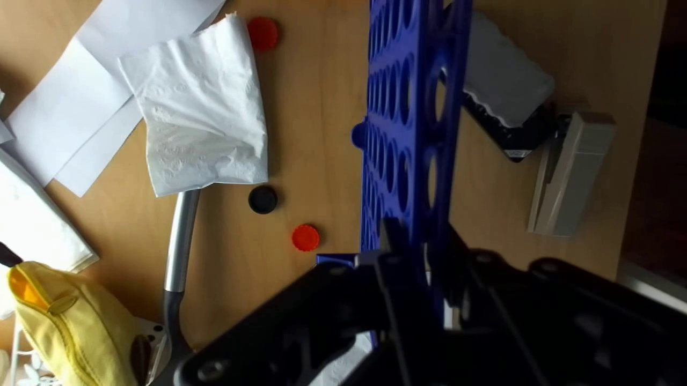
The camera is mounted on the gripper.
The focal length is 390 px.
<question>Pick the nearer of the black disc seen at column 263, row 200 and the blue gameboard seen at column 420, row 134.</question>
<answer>The blue gameboard</answer>
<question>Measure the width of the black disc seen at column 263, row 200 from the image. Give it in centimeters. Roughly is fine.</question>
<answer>3 centimeters</answer>
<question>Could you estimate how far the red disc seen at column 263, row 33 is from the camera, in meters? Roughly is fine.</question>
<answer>0.38 meters</answer>
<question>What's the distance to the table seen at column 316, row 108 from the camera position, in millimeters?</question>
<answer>401 millimeters</answer>
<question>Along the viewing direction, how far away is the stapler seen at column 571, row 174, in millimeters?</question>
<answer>366 millimeters</answer>
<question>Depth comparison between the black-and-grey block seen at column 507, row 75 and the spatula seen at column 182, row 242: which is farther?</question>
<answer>The spatula</answer>
